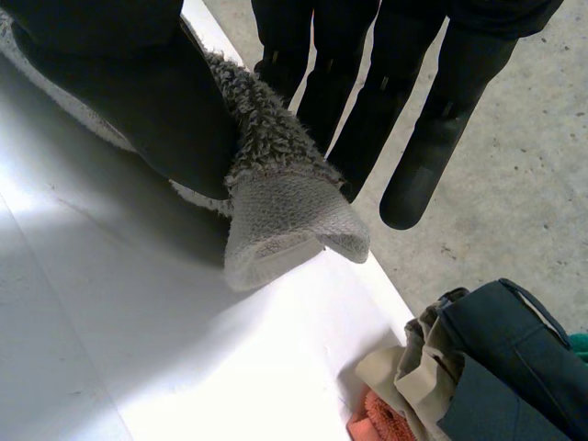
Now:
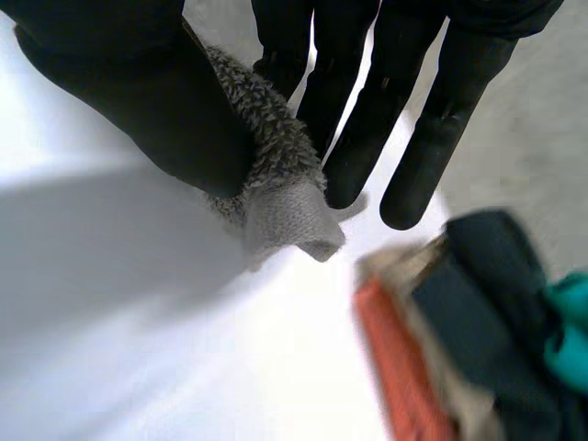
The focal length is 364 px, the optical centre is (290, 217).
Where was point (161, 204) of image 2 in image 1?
[46, 370]
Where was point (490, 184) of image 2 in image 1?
[432, 252]
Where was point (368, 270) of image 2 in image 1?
[353, 383]
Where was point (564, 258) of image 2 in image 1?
hidden
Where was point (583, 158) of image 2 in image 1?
[509, 215]
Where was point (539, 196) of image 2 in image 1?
[481, 257]
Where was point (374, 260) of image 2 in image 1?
[365, 371]
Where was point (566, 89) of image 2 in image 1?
[477, 155]
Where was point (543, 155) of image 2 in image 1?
[474, 217]
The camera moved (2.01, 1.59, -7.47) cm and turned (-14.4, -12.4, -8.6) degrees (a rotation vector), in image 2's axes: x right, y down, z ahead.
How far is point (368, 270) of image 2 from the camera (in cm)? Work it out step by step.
Same point in image 1: (353, 383)
Lens distortion: small
Corrected for the turn = (353, 383) rotated by (14.4, 12.4, 8.6) degrees = (411, 301)
Parallax in x = 411 − 368 = 43 px
Pixels from centre = 411 − 290 = 121 px
Depth = (focal length × move right − pixels from centre × move ahead) / parallax = (364 × 2.01 − 121 × (-7.47)) / 43 = (731.64 − (-903.87)) / 43 = 1635.51 / 43 = 38.0 cm
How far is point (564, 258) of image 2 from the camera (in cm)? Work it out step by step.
Same point in image 1: hidden, so can't triangulate
Estimated depth ≈ 58.2 cm
